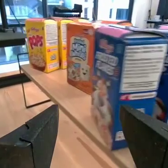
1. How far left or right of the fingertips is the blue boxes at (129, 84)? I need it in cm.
Maybe 3.6 centimetres to the right.
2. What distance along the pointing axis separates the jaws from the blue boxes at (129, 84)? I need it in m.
Roughly 0.030 metres ahead of the tips.
